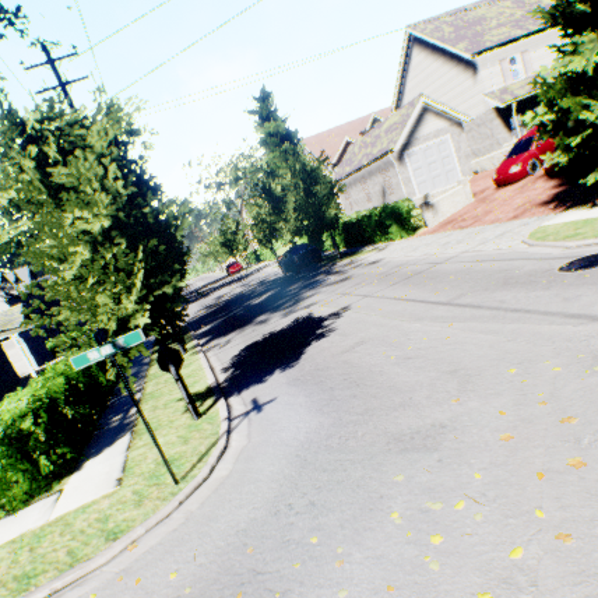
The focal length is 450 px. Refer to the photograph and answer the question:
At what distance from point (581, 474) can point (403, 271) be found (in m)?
12.4

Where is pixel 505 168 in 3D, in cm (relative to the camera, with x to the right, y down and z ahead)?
(993, -617, 2274)

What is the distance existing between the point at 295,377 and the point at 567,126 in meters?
11.0

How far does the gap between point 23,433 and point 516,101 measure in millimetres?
32386

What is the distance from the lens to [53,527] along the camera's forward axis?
6.37 metres

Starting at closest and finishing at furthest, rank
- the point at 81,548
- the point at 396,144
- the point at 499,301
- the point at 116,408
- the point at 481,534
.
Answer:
the point at 481,534
the point at 81,548
the point at 499,301
the point at 116,408
the point at 396,144

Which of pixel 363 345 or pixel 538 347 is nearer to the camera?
pixel 538 347

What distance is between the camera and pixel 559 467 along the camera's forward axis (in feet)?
13.0

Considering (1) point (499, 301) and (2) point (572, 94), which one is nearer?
(1) point (499, 301)

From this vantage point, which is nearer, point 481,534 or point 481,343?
point 481,534

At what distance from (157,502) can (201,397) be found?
419cm

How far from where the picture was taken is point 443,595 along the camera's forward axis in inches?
122

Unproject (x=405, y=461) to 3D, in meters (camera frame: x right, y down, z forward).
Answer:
(1.19, 1.84, 4.90)

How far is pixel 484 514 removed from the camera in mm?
3732

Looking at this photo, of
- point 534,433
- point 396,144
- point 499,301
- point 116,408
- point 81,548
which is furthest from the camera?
point 396,144

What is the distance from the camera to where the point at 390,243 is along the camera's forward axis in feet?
81.1

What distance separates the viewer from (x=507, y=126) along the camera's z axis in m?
31.5

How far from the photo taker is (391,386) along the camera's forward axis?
7.00 metres

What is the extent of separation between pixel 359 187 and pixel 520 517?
33317 millimetres

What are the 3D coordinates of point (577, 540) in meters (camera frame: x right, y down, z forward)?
(2.04, 1.78, 3.18)

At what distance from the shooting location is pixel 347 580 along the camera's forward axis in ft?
11.6

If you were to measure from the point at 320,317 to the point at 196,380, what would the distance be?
14.2 ft

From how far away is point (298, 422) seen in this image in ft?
22.9
